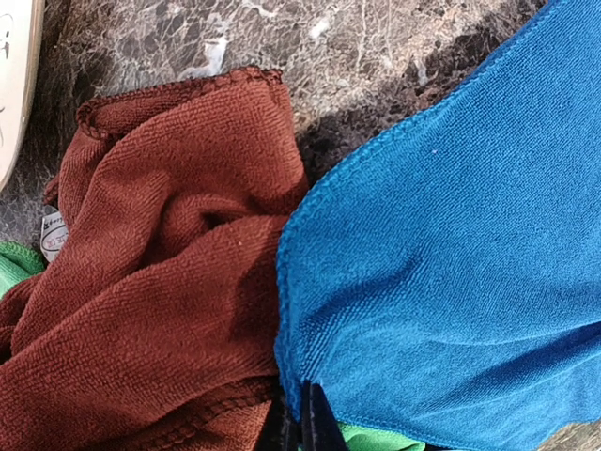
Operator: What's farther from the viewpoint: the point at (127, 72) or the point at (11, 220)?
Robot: the point at (11, 220)
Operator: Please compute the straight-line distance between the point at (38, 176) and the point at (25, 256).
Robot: approximately 5.1 cm
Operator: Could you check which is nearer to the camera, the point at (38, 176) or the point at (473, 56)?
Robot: the point at (473, 56)
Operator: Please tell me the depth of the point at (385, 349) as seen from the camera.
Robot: approximately 12.9 cm
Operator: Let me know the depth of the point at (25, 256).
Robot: approximately 14.7 cm
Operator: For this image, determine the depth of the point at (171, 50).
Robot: approximately 11.0 cm
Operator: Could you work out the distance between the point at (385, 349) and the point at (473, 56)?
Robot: approximately 12.5 cm
